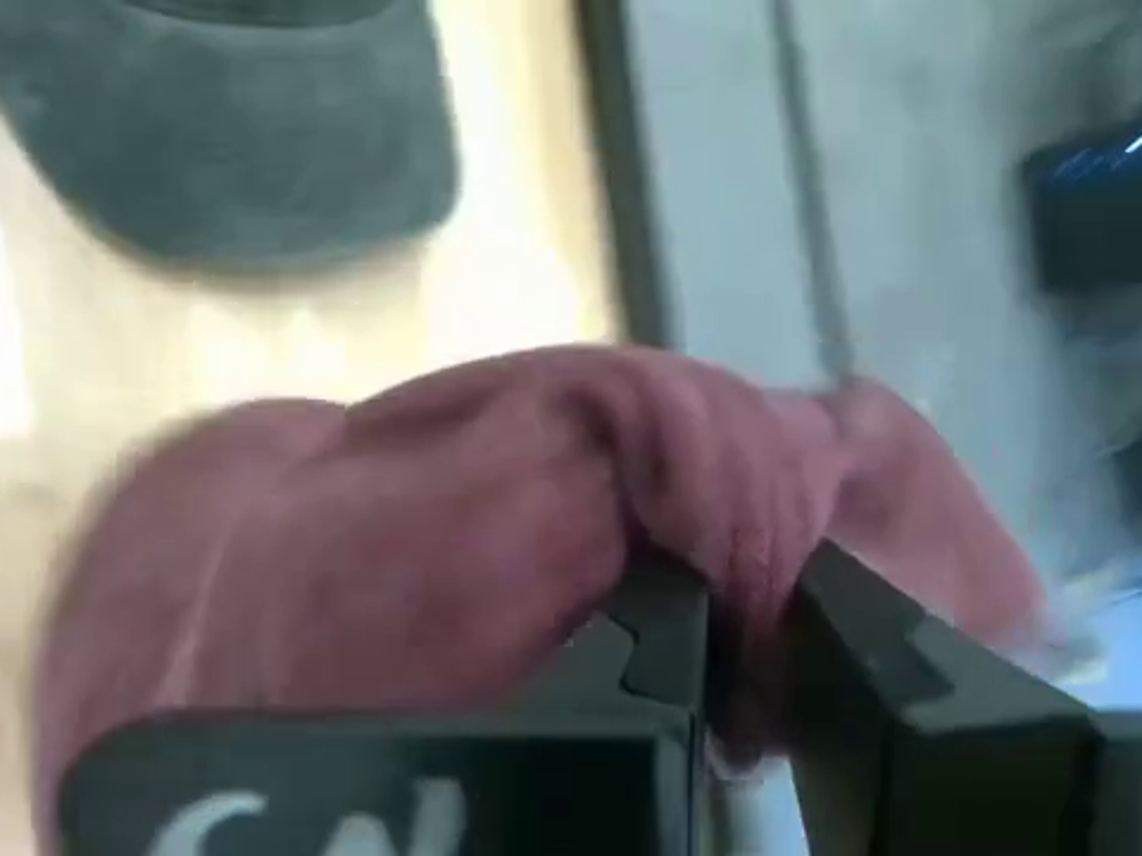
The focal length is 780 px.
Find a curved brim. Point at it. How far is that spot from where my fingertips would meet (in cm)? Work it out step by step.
Where the fingertips would meet: at (718, 565), depth ≈ 10.9 cm
Curved brim: at (246, 143), depth ≈ 28.5 cm
Forward = object depth - fingertip depth = 28.5 - 10.9 = 17.6 cm
Right of the fingertips ≈ -15.7 cm
Down from the fingertips ≈ -12.5 cm
Total distance = √(forward² + right² + down²) = √(17.6² + (-15.7)² + (-12.5)²) = 26.7 cm
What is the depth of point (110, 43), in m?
0.252
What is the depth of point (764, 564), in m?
0.087
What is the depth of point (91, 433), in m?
0.258
